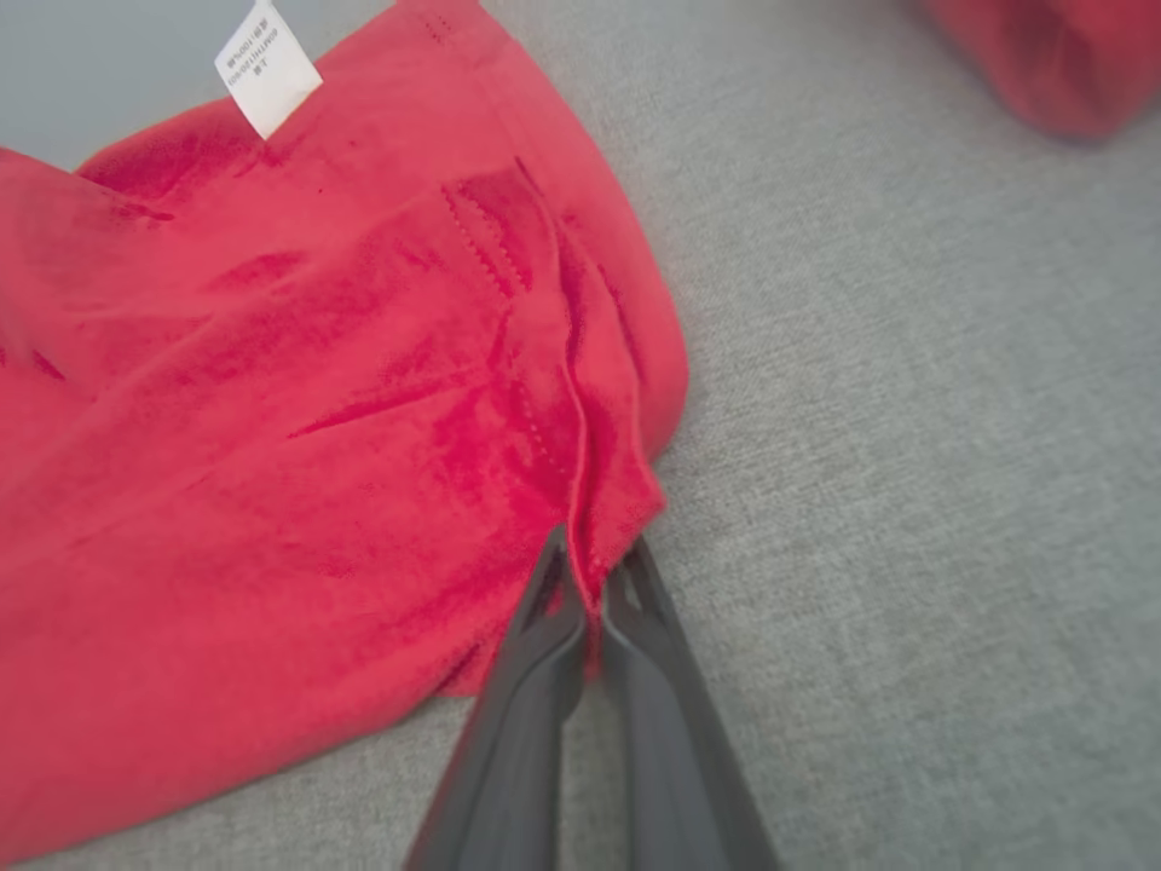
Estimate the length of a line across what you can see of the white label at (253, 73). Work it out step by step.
Real size ~ 2.5 cm
Edges: (228, 90), (299, 44)
Size in the image = sqrt((299 - 228)**2 + (90 - 44)**2) = 85 px
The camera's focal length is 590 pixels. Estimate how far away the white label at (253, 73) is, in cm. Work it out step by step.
Depth = focal length * real size / size in the image = 590 * 2.5 / 85 = 17.4 cm
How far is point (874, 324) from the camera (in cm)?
10.5
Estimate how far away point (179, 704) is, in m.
0.111
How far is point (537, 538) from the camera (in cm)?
10.3
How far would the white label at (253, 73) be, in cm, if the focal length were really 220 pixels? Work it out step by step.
Depth = focal length * real size / size in the image = 220 * 2.5 / 85 = 6.5 cm
